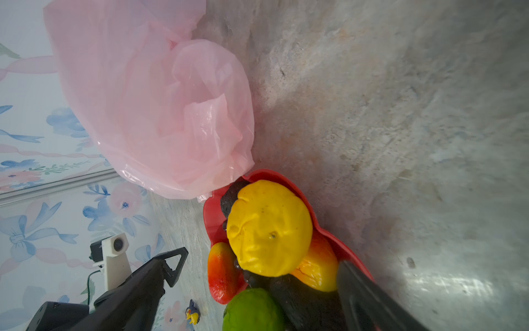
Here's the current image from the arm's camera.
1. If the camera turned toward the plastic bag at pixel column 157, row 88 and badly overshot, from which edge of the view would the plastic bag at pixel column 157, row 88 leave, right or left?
Right
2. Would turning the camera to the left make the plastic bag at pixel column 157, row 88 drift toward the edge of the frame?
No
